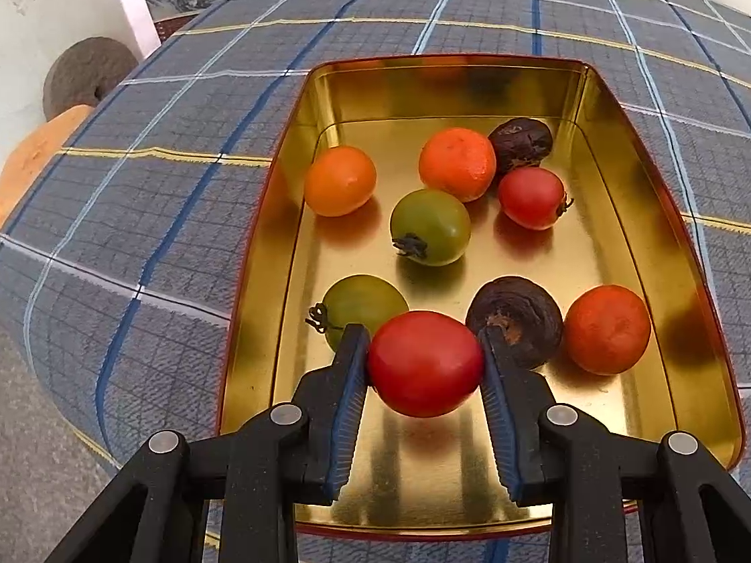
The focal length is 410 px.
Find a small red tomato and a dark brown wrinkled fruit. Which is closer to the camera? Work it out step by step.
Small red tomato: at (532, 197), depth ≈ 19.2 cm
Dark brown wrinkled fruit: at (510, 302), depth ≈ 15.3 cm
Depths: 15.3 < 19.2
Answer: dark brown wrinkled fruit
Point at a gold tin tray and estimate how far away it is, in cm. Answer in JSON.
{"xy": [424, 478], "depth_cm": 13.9}
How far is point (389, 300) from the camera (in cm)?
15.5
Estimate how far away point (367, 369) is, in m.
0.106
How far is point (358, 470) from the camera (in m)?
0.141
